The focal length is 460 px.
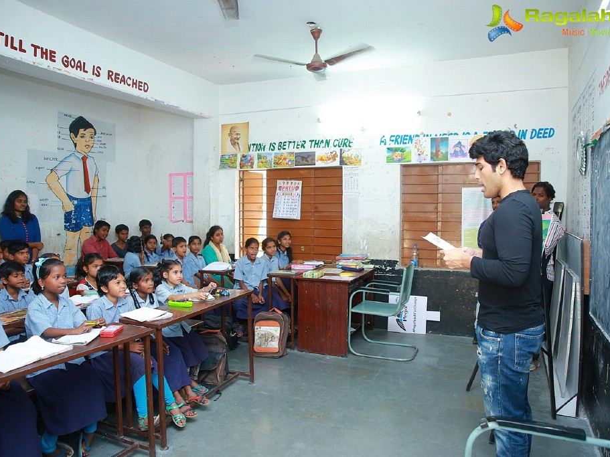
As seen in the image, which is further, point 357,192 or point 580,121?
point 357,192

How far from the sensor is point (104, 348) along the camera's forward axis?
2329mm

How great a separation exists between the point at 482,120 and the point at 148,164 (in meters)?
5.09

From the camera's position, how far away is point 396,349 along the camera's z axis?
4779mm

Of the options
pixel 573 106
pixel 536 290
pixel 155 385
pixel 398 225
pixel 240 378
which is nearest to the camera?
pixel 536 290

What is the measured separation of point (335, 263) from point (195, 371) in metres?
2.67

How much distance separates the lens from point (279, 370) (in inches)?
163

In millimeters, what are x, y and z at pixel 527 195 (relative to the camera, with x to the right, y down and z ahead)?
(872, -128, 1818)

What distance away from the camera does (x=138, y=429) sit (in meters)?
2.97

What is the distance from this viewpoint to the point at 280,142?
652 centimetres

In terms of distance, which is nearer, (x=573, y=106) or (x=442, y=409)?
(x=442, y=409)

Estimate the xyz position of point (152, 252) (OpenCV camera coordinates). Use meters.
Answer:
(-2.25, 0.36, 6.84)

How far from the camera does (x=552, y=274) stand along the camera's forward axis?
3.87 meters

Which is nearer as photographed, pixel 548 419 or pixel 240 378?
pixel 548 419

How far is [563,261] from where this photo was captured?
3909 millimetres

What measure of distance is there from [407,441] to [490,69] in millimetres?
4420

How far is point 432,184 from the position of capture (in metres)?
5.78

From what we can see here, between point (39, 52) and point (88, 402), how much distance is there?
11.1ft

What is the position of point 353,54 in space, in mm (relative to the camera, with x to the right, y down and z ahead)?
(523, -1862, 4969)

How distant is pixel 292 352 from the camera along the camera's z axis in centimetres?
465

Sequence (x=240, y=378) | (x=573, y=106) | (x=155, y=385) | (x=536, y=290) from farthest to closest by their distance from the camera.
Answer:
(x=573, y=106) → (x=240, y=378) → (x=155, y=385) → (x=536, y=290)

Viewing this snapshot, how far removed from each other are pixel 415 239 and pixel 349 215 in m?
0.91

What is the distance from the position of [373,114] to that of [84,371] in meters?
4.57
